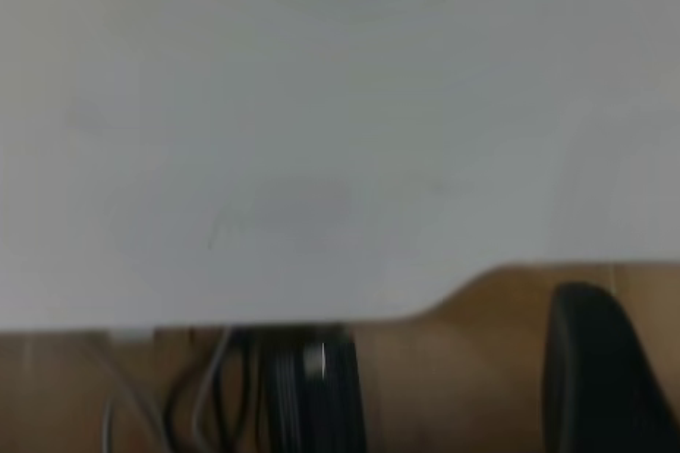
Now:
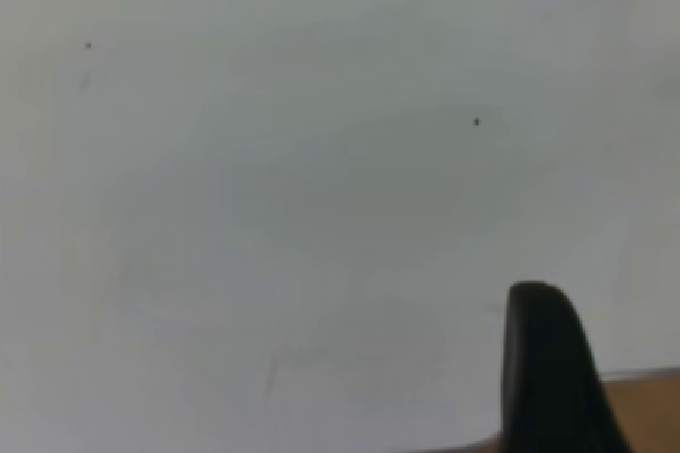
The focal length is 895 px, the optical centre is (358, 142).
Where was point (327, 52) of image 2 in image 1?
out of view
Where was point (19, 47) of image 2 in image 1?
out of view
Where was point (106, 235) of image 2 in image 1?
[43, 74]
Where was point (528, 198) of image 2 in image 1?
[483, 80]
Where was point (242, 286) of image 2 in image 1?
[185, 143]
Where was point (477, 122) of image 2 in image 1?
out of view
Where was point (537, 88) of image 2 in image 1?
out of view
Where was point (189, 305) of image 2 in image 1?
[130, 157]
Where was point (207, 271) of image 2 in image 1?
[149, 124]
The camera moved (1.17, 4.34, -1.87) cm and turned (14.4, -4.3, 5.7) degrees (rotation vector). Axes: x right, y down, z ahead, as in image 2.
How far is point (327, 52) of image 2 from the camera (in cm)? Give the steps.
In image 1: out of view, so can't triangulate
Depth ≈ 49.1 cm
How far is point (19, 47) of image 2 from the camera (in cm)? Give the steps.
In image 1: out of view, so can't triangulate
Depth ≈ 50.4 cm
